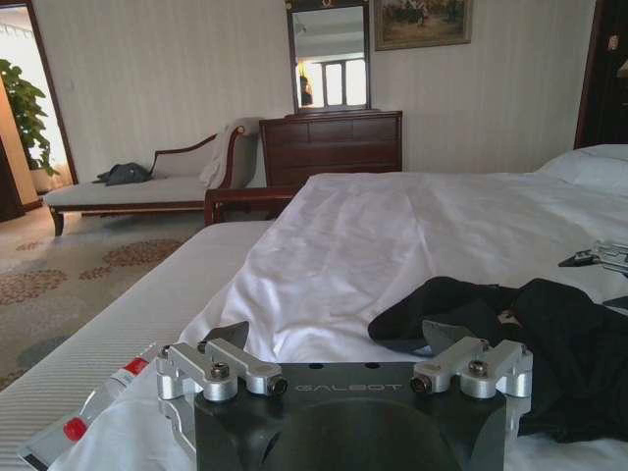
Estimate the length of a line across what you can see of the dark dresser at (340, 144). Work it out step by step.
Actual span ≈ 112.1 cm
Endpoints: (264, 154), (400, 137)
Span in the image = √((400 − 264)² + (154 − 137)²) = 137 px
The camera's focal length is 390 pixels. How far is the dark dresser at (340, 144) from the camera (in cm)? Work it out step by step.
Depth = focal length × actual span / span in the image = 390 × 112.1 / 137 = 319.1 cm
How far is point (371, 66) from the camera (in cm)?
334.5
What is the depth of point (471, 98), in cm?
334.3
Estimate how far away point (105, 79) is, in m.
3.614
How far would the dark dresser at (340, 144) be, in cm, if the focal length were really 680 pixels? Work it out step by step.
Depth = focal length × actual span / span in the image = 680 × 112.1 / 137 = 556.4 cm
